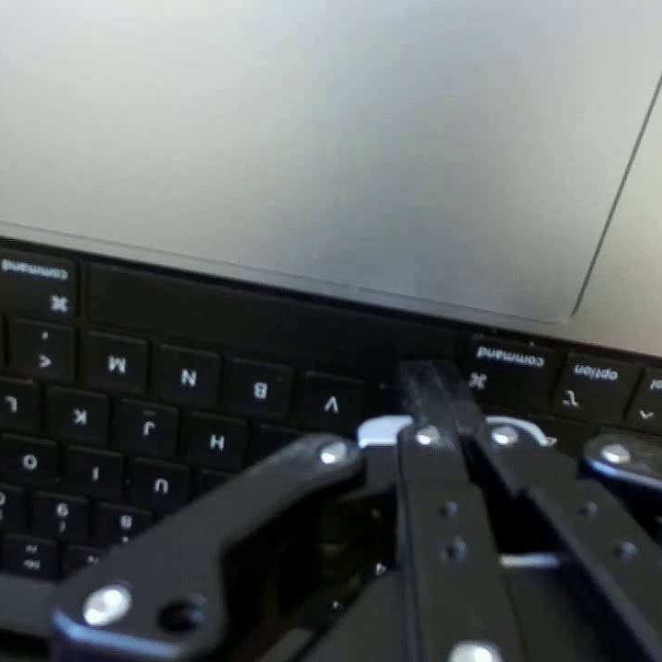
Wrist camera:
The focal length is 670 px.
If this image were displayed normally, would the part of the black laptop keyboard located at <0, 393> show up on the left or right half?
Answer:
Left.
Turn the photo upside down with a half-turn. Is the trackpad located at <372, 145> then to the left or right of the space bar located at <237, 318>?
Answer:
Left.
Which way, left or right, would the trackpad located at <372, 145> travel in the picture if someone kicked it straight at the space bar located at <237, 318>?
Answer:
Left.
